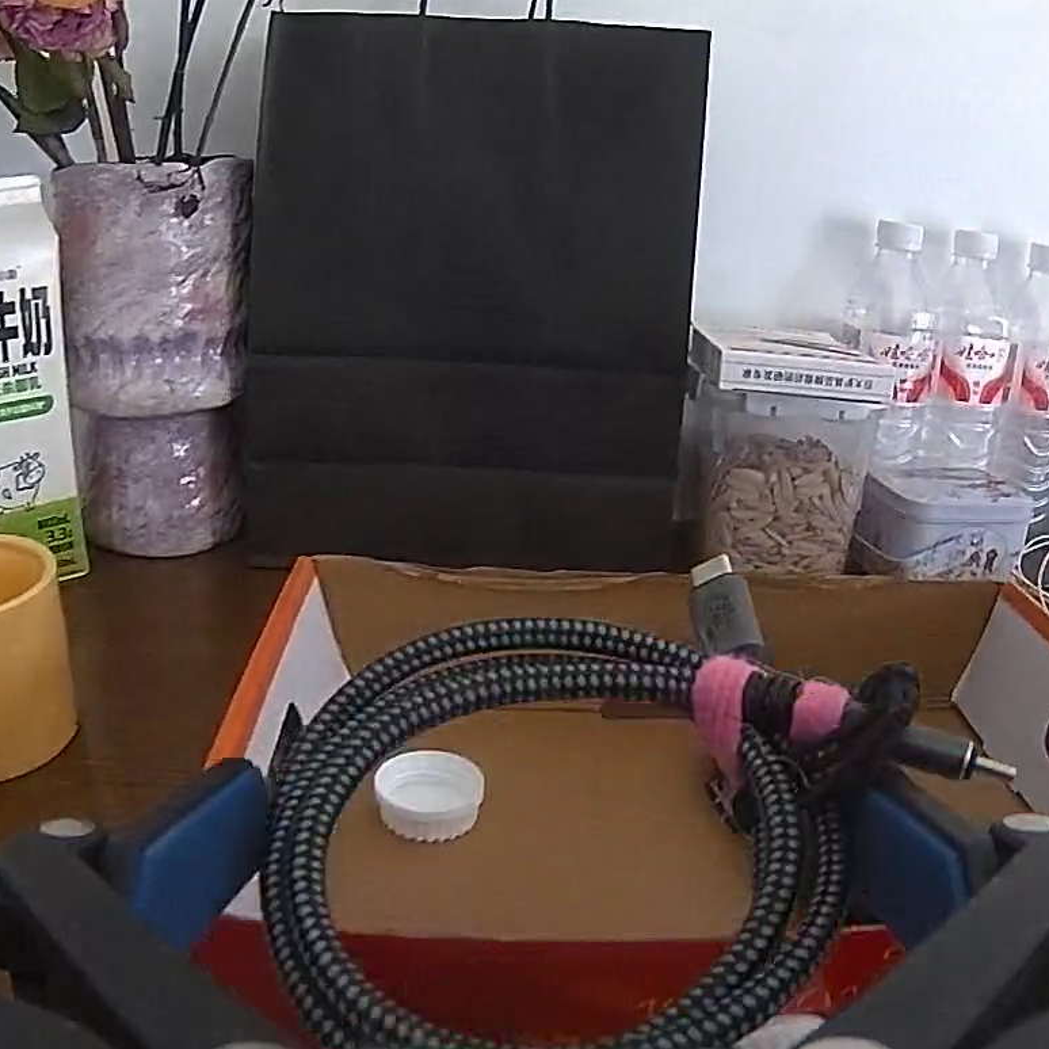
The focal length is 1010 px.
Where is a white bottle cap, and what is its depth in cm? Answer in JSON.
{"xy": [430, 794], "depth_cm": 36.5}
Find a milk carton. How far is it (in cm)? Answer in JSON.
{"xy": [3, 380], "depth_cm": 49.1}
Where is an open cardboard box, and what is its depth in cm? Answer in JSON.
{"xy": [274, 664], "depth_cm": 34.5}
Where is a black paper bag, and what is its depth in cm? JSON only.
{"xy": [477, 298], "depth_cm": 55.9}
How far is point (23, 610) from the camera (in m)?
0.358
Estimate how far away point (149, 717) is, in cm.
42.7
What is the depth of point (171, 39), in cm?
56.9
